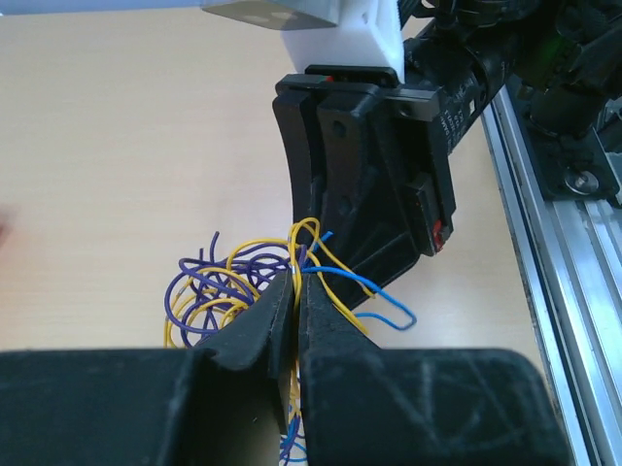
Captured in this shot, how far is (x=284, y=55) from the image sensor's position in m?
0.506

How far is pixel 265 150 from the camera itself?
426mm

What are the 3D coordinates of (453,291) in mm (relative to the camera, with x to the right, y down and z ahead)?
(123, 47, 334)

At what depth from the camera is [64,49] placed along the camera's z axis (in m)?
0.542

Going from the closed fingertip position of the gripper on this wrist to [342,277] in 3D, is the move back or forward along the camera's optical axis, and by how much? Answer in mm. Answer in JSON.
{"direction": "forward", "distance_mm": 40}

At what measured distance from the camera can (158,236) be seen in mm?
379

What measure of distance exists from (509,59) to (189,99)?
38.5cm

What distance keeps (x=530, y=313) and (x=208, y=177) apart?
338 mm

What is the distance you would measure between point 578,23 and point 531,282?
0.210 meters

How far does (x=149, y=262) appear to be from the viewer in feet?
1.198

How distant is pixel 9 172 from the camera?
0.433 m

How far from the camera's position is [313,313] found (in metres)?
0.101

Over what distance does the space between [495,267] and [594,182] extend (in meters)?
0.139

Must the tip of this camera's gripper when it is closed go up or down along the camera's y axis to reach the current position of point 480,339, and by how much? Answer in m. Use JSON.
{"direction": "down", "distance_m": 0.067}

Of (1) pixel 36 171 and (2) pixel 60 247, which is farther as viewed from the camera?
(1) pixel 36 171

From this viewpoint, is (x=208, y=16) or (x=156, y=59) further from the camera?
(x=208, y=16)

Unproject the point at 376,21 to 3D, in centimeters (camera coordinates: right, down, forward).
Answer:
(2.4, -8.2, 14.3)

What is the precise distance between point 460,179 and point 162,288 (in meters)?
0.314

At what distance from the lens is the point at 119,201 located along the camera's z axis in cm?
40.3

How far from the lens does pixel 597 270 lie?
335mm

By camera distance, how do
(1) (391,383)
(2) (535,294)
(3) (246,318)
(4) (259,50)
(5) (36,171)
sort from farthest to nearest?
(4) (259,50), (5) (36,171), (2) (535,294), (3) (246,318), (1) (391,383)

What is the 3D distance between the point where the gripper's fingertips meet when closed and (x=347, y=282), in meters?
0.050

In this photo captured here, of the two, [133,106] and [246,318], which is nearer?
[246,318]

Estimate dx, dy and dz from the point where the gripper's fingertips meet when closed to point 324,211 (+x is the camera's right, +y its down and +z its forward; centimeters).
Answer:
(1.1, -2.9, 3.1)

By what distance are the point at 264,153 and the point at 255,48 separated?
193mm

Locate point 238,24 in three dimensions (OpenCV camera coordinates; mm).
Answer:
(-109, -310, 546)

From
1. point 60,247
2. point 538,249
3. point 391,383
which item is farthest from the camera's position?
point 60,247
